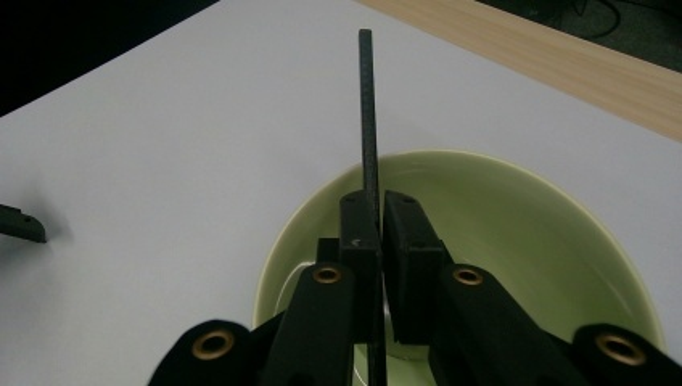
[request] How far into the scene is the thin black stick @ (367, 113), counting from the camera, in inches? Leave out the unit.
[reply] 4.8
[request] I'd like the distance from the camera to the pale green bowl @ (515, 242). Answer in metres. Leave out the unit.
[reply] 0.147
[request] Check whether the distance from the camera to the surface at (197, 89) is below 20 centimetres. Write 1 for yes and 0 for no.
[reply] 0
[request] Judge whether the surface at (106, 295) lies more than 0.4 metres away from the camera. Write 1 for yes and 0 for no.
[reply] 0
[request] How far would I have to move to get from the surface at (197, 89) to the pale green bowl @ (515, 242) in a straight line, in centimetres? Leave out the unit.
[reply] 27.3
